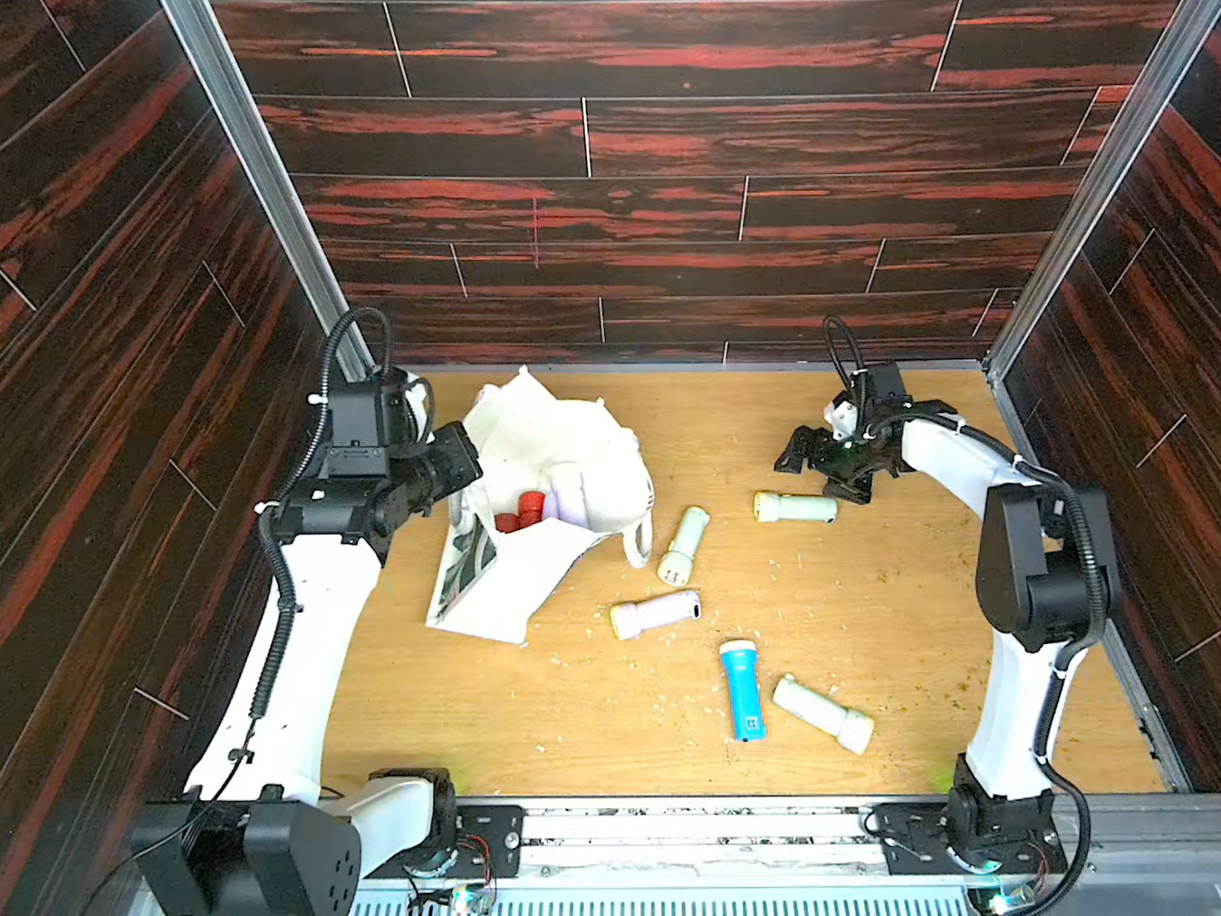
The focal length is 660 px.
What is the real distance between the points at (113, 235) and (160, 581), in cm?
38.5
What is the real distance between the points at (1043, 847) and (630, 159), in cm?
97.9
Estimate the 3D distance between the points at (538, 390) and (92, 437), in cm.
45.6
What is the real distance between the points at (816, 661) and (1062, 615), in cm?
39.2
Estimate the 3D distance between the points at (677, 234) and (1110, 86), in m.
0.596
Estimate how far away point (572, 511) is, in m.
0.925
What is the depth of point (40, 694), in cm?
60.8
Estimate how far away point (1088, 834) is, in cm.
68.5
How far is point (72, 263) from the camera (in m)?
0.647
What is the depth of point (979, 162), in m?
0.940
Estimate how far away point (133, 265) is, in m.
0.715
